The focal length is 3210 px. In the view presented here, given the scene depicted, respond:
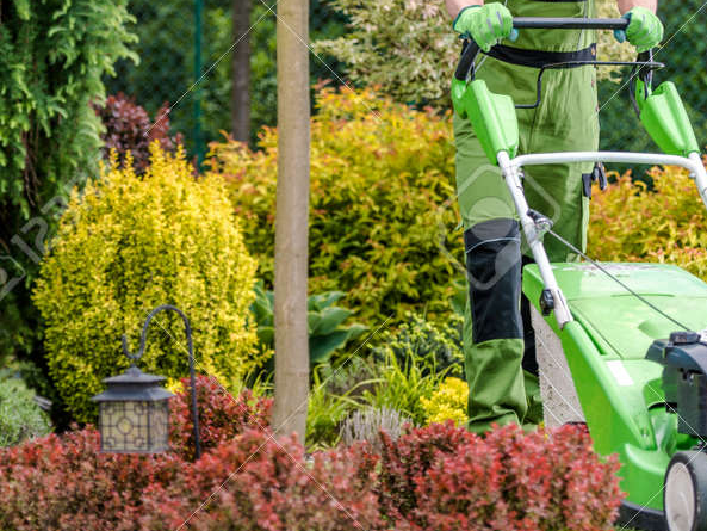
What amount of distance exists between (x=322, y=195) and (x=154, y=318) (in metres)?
2.43

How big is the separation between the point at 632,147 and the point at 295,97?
19701 mm

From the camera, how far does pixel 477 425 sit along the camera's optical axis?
34.2ft

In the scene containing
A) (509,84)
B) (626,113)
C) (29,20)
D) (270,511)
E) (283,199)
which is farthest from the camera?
(626,113)

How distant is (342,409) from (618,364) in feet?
16.4

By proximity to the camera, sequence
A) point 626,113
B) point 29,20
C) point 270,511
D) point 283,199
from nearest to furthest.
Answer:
point 270,511 < point 283,199 < point 29,20 < point 626,113

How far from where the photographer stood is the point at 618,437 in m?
9.26

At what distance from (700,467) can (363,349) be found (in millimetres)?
8752

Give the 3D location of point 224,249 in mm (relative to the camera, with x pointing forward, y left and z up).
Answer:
(15969, 641, 77)

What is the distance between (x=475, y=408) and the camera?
413 inches

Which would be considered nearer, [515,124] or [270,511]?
[270,511]

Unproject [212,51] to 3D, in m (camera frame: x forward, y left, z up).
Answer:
(28.14, 1.24, 1.88)

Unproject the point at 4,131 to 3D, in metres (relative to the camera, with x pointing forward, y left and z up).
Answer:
(15.56, 1.70, 0.65)

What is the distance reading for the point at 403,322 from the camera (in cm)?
1742

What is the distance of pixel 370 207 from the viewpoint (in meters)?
17.7

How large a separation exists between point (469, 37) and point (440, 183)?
784cm

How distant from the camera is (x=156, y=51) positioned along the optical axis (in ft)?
93.3

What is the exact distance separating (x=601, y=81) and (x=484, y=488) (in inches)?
625

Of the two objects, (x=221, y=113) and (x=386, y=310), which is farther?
(x=221, y=113)

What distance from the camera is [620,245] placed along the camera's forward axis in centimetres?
1681

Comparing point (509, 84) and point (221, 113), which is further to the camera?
point (221, 113)

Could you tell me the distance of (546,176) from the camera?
36.2 feet

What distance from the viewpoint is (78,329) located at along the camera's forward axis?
51.1 ft
